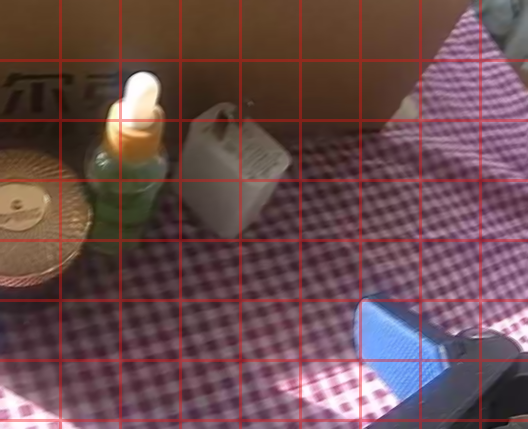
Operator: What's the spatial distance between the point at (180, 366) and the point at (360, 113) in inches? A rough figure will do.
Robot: 6
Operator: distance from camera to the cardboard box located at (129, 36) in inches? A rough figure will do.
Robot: 8
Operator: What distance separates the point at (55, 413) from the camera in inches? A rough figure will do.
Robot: 8
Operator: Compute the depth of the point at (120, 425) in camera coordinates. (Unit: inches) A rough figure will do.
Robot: 8
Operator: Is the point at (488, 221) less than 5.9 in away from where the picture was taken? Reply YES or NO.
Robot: NO.
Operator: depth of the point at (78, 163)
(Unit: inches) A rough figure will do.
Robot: 10
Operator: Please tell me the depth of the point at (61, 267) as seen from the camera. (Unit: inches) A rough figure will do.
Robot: 8
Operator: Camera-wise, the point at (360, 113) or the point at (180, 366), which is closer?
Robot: point at (180, 366)
